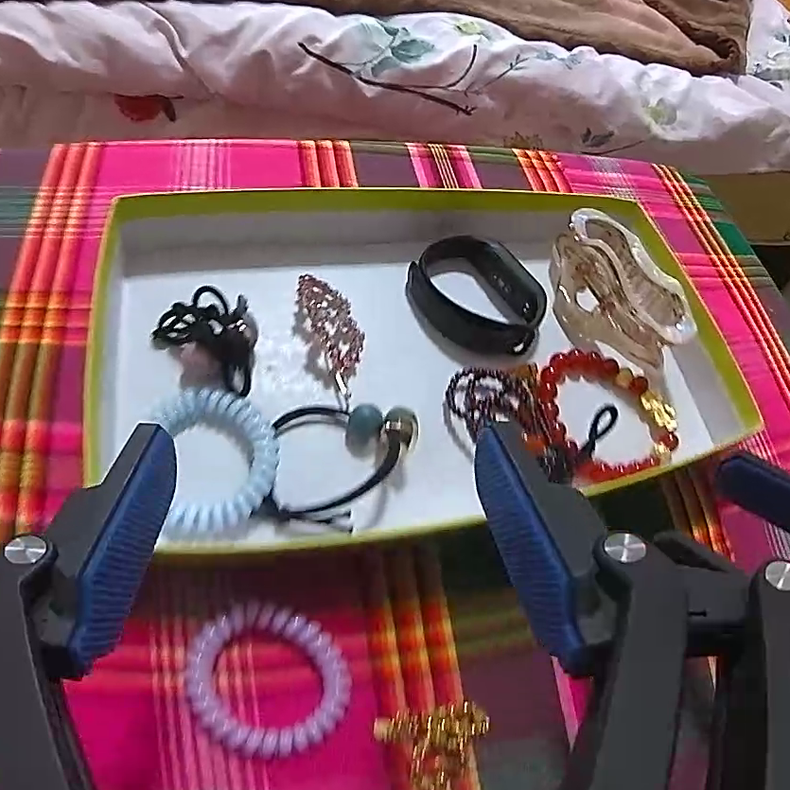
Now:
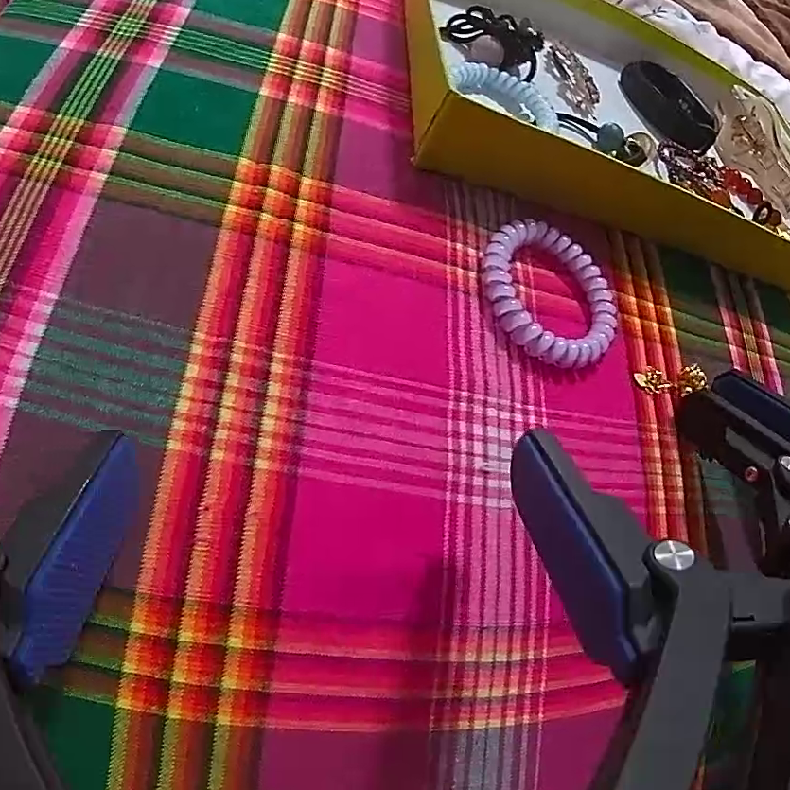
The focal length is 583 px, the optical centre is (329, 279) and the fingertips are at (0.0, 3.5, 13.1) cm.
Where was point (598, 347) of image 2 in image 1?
[324, 726]
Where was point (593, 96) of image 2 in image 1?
[355, 347]
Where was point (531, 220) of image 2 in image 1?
[246, 600]
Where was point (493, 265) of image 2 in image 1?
[193, 677]
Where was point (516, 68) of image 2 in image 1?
[231, 378]
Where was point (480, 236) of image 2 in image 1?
[189, 630]
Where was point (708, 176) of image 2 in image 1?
[521, 397]
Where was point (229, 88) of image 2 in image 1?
out of view
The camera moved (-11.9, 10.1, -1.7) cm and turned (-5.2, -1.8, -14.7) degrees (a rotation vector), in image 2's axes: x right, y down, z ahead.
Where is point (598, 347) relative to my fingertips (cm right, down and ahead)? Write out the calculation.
In image 1: (324, 726)
Lens distortion: too large to triangulate
Depth by eye: about 17.1 cm
Right of the camera: about 8.6 cm
Down from the camera: about 2.2 cm
From the fingertips = (right, down, depth) - fingertips = (8.6, 2.2, 17.1) - (0.0, 3.5, 13.1) = (8.6, -1.3, 4.0) cm
Between the fingers? no
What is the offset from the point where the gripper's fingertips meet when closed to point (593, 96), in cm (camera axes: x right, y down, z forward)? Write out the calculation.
In image 1: (355, 347)
Lens distortion: too large to triangulate
Depth by eye: about 25.6 cm
Right of the camera: about 13.0 cm
Down from the camera: about -9.0 cm
From the fingertips = (right, down, depth) - fingertips = (13.0, -9.0, 25.6) - (0.0, 3.5, 13.1) = (13.0, -12.5, 12.5) cm
Between the fingers? no
